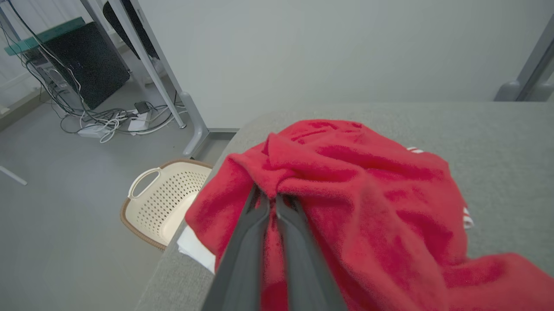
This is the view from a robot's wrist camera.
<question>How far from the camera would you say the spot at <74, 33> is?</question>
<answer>4.2 feet</answer>
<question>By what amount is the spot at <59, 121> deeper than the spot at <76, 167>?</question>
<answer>1.4 feet</answer>
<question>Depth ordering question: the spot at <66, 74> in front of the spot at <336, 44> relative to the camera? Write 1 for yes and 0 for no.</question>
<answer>0</answer>
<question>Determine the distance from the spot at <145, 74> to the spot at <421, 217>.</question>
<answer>7.2 feet</answer>
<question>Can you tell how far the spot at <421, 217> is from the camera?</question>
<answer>0.4 feet</answer>
